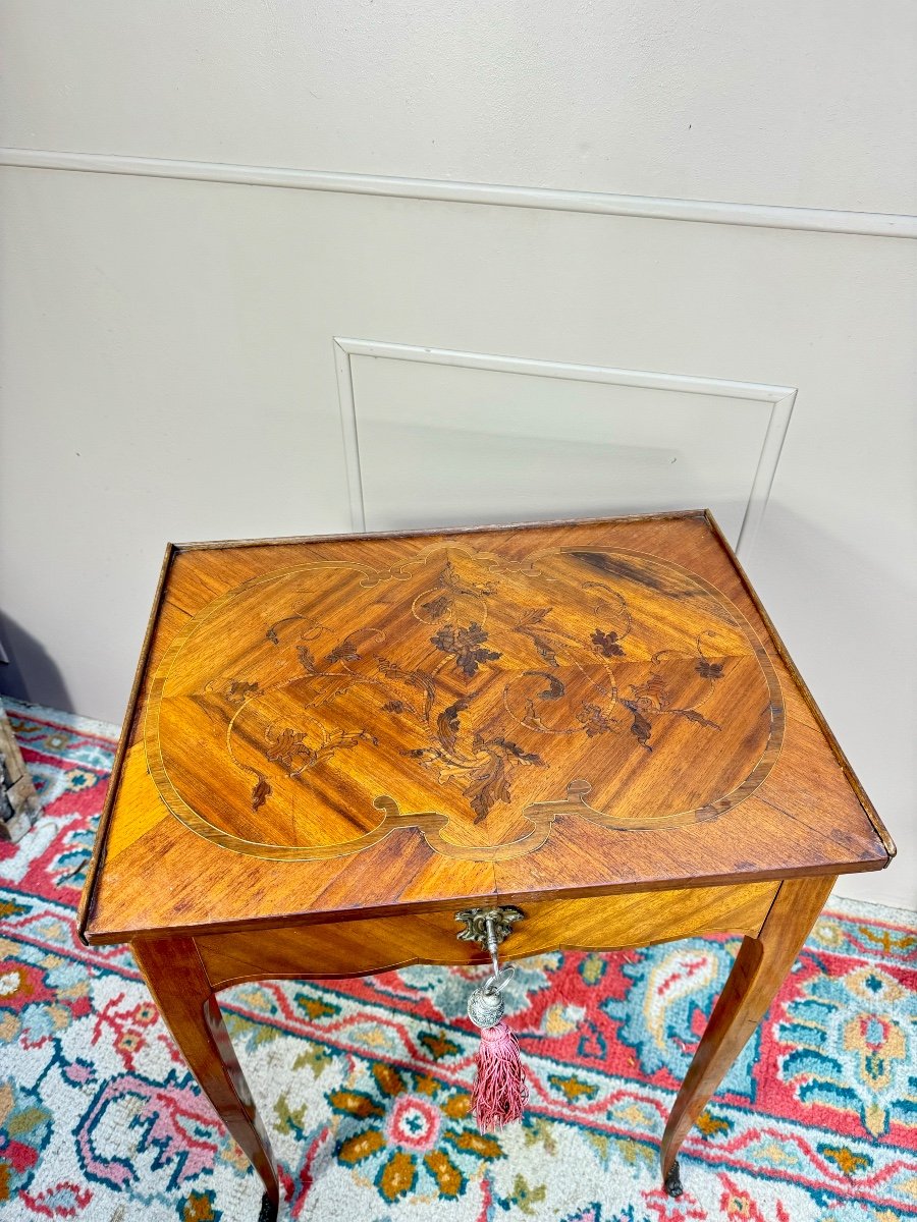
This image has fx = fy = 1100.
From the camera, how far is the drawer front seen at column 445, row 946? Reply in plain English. Along the camera's viewing axis, the drawer front seen at column 445, row 946 is 33.5 inches out.
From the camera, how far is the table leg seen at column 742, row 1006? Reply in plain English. Along the camera's viewing axis, the table leg seen at column 742, row 1006 is 36.1 inches out.
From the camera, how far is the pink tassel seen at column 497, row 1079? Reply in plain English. Along the camera's viewing axis, the pink tassel seen at column 497, row 1079 is 33.8 inches out.
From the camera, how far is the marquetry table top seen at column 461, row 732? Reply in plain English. Along the camera's viewing axis, the marquetry table top seen at column 461, row 732 is 34.4 inches out.
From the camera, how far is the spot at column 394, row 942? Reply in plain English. Along the camera's viewing axis, the spot at column 394, row 942 is 33.0 inches out.
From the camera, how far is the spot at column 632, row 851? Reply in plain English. Along the camera's viewing axis, the spot at column 632, row 851 is 31.2 inches out.
